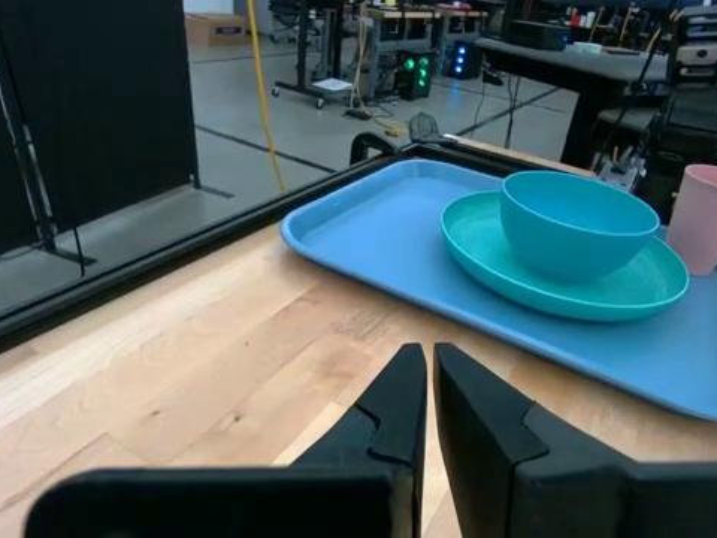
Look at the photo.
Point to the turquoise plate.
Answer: [629, 293]
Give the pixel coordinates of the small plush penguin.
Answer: Can't see any small plush penguin.
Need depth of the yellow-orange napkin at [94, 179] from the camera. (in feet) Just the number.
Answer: Can't see any yellow-orange napkin.
